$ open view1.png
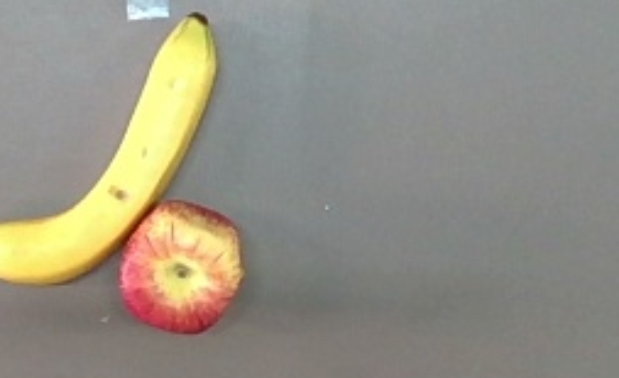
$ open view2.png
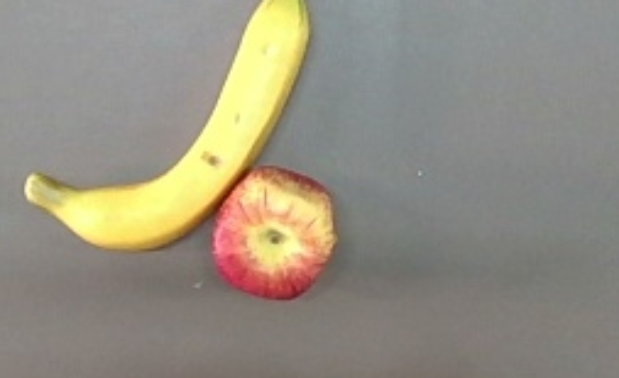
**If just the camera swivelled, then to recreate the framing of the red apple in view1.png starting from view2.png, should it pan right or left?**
right

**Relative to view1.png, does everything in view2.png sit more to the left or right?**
right

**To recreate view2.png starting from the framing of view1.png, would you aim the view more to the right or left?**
left

